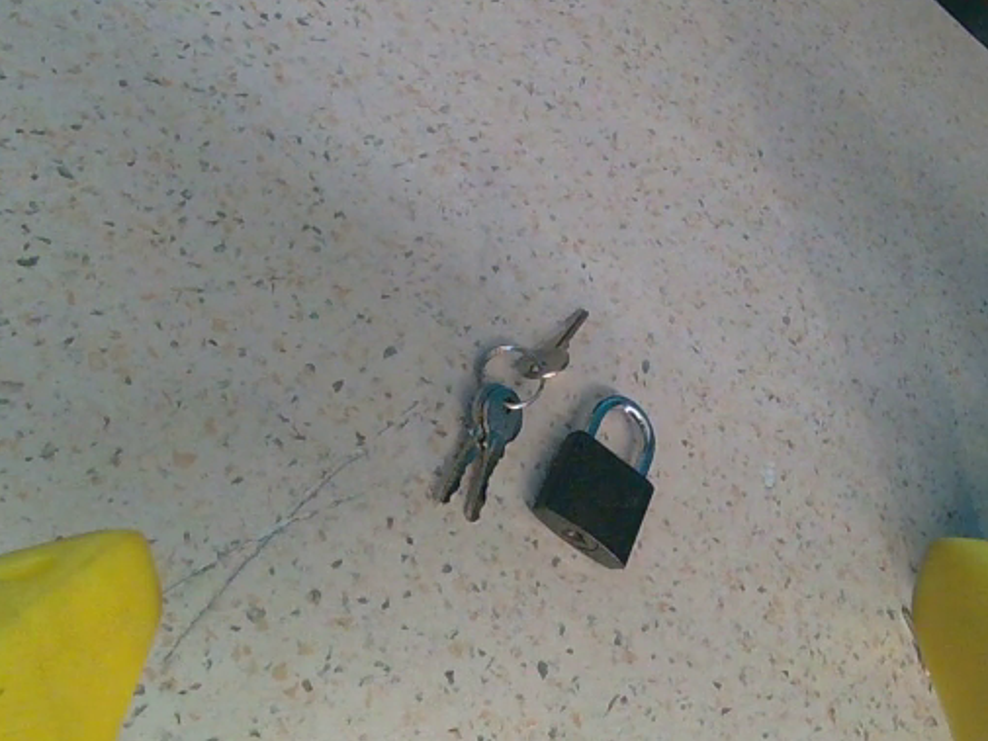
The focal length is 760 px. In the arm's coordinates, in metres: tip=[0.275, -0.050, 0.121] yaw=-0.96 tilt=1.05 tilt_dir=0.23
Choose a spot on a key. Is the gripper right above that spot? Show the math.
Key: at (503, 425)
Where the gripper would land: (278, 622)
Gap right in the image ≈ 0.057 m
Gap up in the image ≈ 0.057 m
Image right, in the arm's axes = (cos(yaw), sin(yaw)) = (cos(-0.96), sin(-0.96)) = (0.574, -0.819)
Image up, in the arm's axes = (-sin(yaw), cos(yaw)) = (0.819, 0.574)
Move = gap right * image right + gap up * image up = 0.057 * (0.574, -0.819) + 0.057 * (0.819, 0.574) = (0.079, -0.014) m
New position = tip + move = (0.275, -0.050) + (0.079, -0.014) = (0.354, -0.064) m
Length of the move = sqrt(0.079^2 + (-0.014)^2) = 0.080 m
Lined up (within 0.02 m)? 0.080 >= 0.02, so no
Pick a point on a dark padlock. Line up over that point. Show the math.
Dark padlock: at (593, 499)
Where the gripper would land: (278, 622)
Gap right in the image ≈ 0.083 m
Gap up in the image ≈ 0.037 m
Image right, in the arm's axes = (cos(yaw), sin(yaw)) = (cos(-0.96), sin(-0.96)) = (0.574, -0.819)
Image up, in the arm's axes = (-sin(yaw), cos(yaw)) = (0.819, 0.574)
Move = gap right * image right + gap up * image up = 0.083 * (0.574, -0.819) + 0.037 * (0.819, 0.574) = (0.078, -0.047) m
New position = tip + move = (0.275, -0.050) + (0.078, -0.047) = (0.353, -0.097) m
Length of the move = sqrt(0.078^2 + (-0.047)^2) = 0.091 m
Lined up already (within 0.02 m)? 0.091 >= 0.02, so no
